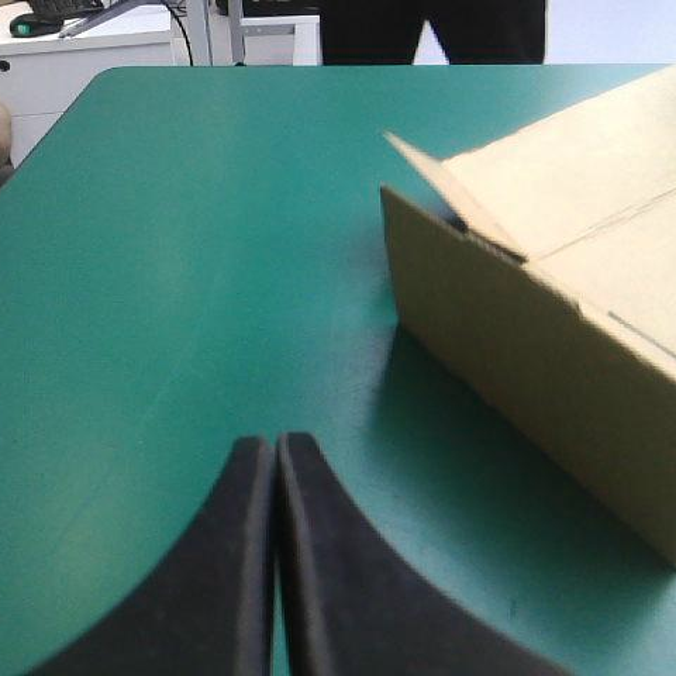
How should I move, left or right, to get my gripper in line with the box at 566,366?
Right.
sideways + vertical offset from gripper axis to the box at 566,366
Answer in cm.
Right by 12.1 cm; down by 5.2 cm.
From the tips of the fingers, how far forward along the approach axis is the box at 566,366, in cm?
15.3 cm.
